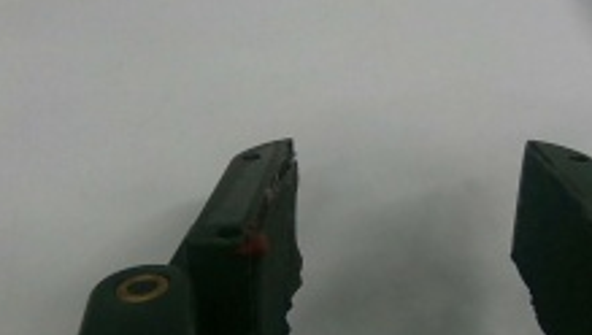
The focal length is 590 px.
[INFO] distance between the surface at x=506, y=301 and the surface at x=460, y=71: 0.060 meters
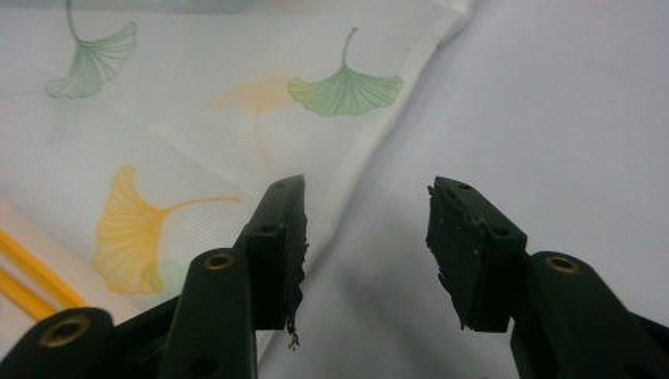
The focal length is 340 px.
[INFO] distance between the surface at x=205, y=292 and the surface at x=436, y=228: 0.065 meters
